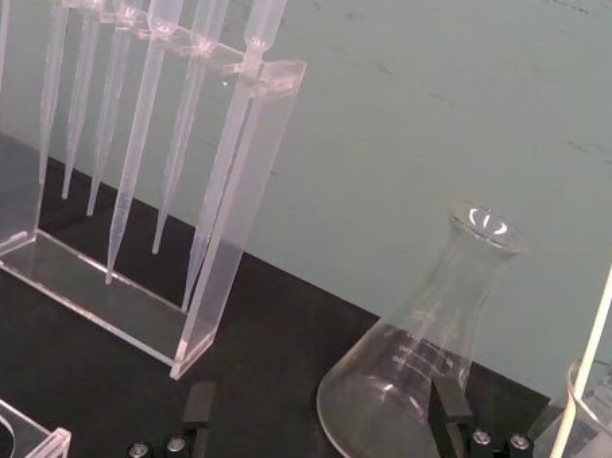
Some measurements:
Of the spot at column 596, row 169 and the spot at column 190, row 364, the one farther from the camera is the spot at column 596, row 169.
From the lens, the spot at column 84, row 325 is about 32.1 centimetres away.
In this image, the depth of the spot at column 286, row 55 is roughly 65.6 centimetres.
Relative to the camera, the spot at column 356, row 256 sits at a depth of 71.3 centimetres.
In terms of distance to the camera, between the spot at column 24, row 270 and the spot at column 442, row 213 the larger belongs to the spot at column 442, row 213.
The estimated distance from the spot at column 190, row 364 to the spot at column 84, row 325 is 6.9 centimetres.
